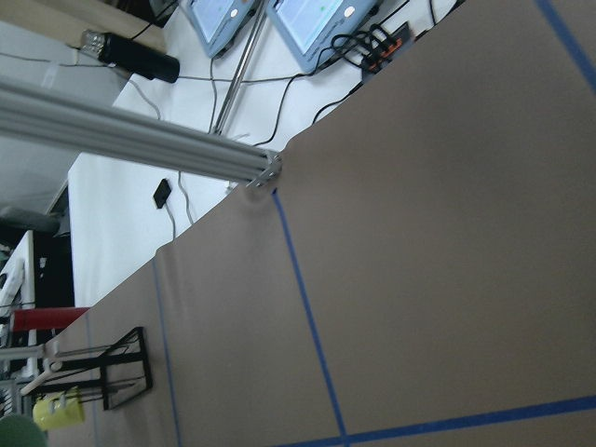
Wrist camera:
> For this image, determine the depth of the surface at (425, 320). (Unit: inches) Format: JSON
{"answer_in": 17.3}
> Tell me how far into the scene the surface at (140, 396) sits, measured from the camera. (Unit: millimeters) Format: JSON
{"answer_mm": 799}
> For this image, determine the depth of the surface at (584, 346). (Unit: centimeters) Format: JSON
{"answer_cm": 34.5}
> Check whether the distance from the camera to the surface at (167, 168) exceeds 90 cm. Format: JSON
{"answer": false}
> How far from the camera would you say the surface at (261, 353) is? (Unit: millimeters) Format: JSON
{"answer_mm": 593}
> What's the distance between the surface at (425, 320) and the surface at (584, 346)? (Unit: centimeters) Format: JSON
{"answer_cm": 13.8}
